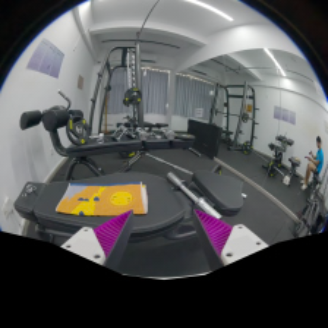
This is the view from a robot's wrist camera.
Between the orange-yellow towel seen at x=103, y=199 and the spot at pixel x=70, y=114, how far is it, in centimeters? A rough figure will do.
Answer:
81 cm
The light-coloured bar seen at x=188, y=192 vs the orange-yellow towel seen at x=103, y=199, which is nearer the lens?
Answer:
The orange-yellow towel
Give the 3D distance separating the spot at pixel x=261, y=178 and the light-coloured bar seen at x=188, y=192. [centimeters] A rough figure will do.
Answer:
219 cm
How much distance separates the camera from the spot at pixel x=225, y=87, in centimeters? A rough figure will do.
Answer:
413 cm
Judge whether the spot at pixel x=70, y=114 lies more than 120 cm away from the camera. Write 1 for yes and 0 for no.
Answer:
0
